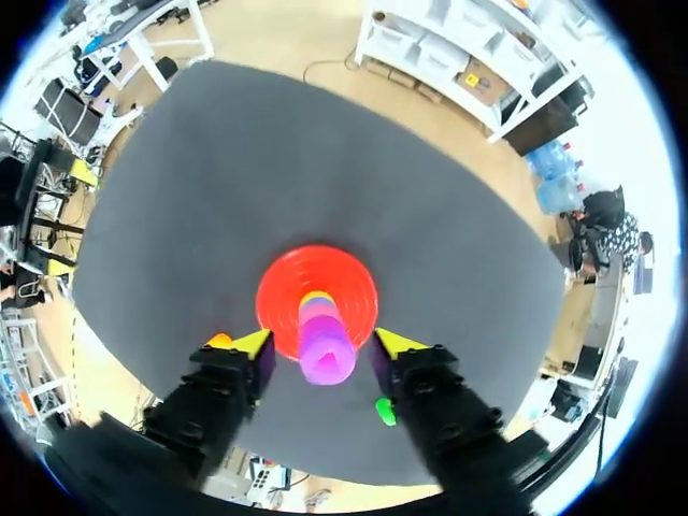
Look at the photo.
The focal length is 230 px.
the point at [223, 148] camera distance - 32.7 cm
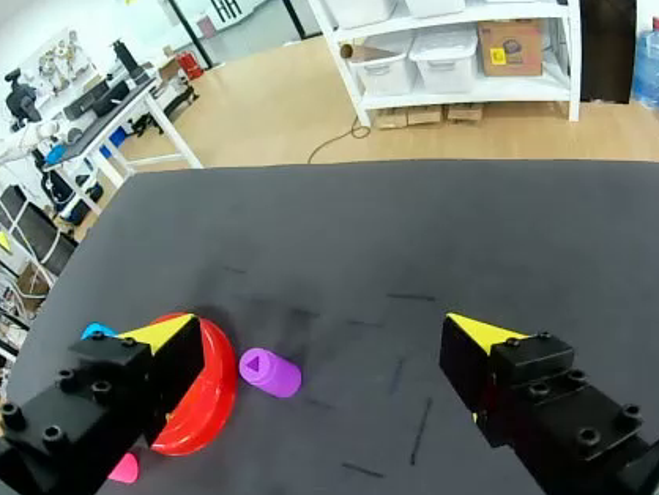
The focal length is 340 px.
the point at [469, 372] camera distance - 9.0 cm
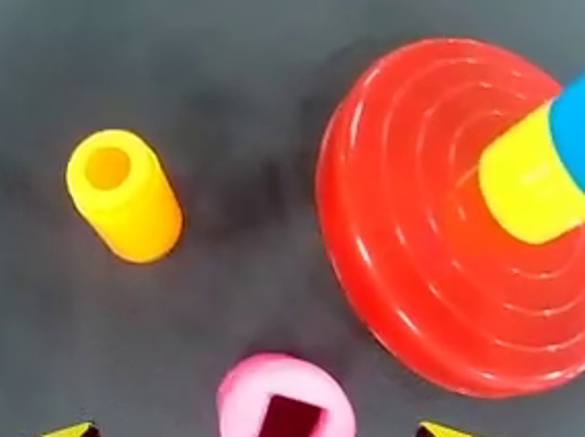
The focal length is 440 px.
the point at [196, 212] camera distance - 16.9 cm
